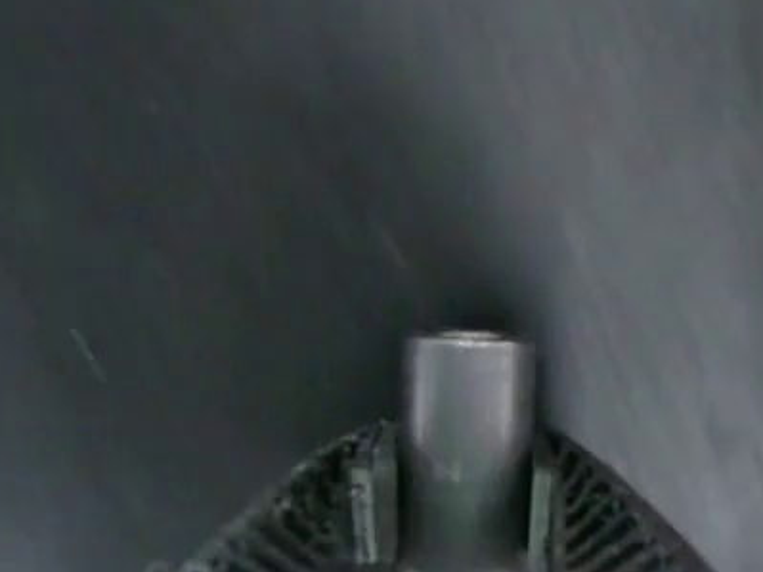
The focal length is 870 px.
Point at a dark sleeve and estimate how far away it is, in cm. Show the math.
Position in the image: (465, 440)
Endpoints: (401, 466), (528, 472)
Span in the image = √((528 − 401)² + (472 − 466)²) = 127 px
True span ≈ 1.8 cm
Distance = focal length × true span ÷ span in the image = 870 × 1.8 ÷ 127 = 12.3 cm
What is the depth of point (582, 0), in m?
0.133
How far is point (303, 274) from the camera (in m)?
0.146
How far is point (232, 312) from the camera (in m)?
0.149
